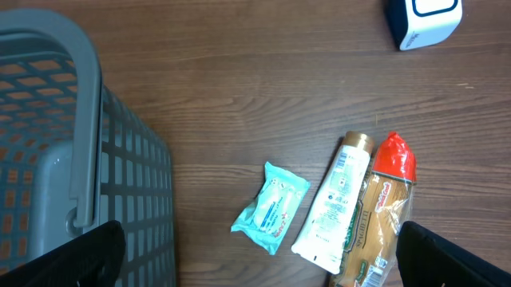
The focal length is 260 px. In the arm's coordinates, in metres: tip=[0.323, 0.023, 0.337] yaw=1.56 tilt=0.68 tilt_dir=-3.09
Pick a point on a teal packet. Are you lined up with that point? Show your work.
Teal packet: pixel (263, 220)
Where the gripper would land if lowered vertically: (264, 211)
Offset right in the image ≈ -0.002 m
Offset up in the image ≈ -0.013 m
Image right, in the arm's axes = (cos(yaw), sin(yaw)) = (cos(1.56), sin(1.56)) = (0.011, 1.000)
Image up, in the arm's axes = (-sin(yaw), cos(yaw)) = (-1.000, 0.011)
Move = offset right · image right + offset up · image up = -0.002 · (0.011, 1.000) + (-0.013) · (-1.000, 0.011) = (0.013, -0.002) m
New position = tip + move = (0.323, 0.023) + (0.013, -0.002) = (0.336, 0.021) m
Length of the move = √(0.013² + (-0.002)²) = 0.013 m
Lined up (within 0.02 m)? 0.013 < 0.02, so yes
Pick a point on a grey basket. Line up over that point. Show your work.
Grey basket: pixel (85, 166)
Where the gripper would land if lowered vertically: (264, 211)
Offset right in the image ≈ -0.116 m
Offset up in the image ≈ 0.034 m
Image right, in the arm's axes = (cos(yaw), sin(yaw)) = (cos(1.56), sin(1.56)) = (0.011, 1.000)
Image up, in the arm's axes = (-sin(yaw), cos(yaw)) = (-1.000, 0.011)
Move = offset right · image right + offset up · image up = -0.116 · (0.011, 1.000) + 0.034 · (-1.000, 0.011) = (-0.035, -0.116) m
New position = tip + move = (0.323, 0.023) + (-0.035, -0.116) = (0.288, -0.093) m
Length of the move = √((-0.035)² + (-0.116)²) = 0.121 m
Lined up before moving (within 0.02 m)? 0.121 ≥ 0.02, so no
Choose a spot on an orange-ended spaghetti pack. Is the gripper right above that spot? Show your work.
Orange-ended spaghetti pack: pixel (384, 203)
Where the gripper would land if lowered vertically: (264, 211)
Offset right in the image ≈ 0.174 m
Offset up in the image ≈ 0.014 m
Image right, in the arm's axes = (cos(yaw), sin(yaw)) = (cos(1.56), sin(1.56)) = (0.011, 1.000)
Image up, in the arm's axes = (-sin(yaw), cos(yaw)) = (-1.000, 0.011)
Move = offset right · image right + offset up · image up = 0.174 · (0.011, 1.000) + 0.014 · (-1.000, 0.011) = (-0.012, 0.174) m
New position = tip + move = (0.323, 0.023) + (-0.012, 0.174) = (0.311, 0.197) m
Length of the move = √((-0.012)² + 0.174²) = 0.174 m
Lined up (within 0.02 m)? 0.174 ≥ 0.02, so no
